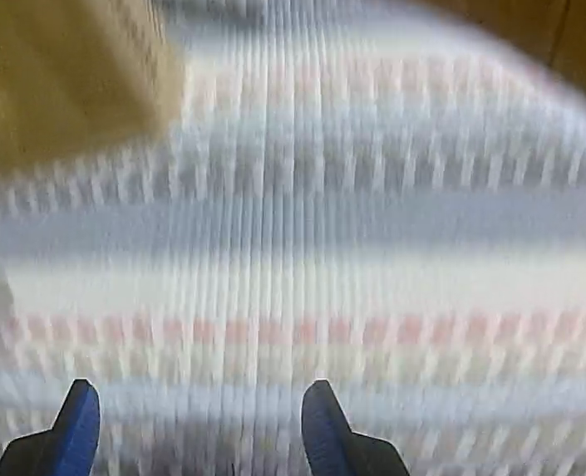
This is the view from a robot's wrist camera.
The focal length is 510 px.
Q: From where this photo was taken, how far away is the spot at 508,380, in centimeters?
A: 17.5 cm
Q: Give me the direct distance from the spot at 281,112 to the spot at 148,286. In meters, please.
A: 0.103 m
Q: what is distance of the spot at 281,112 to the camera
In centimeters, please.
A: 24.0 cm
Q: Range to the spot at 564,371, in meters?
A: 0.173 m
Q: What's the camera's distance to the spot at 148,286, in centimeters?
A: 20.8 cm
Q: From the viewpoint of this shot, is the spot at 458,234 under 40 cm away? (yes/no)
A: yes
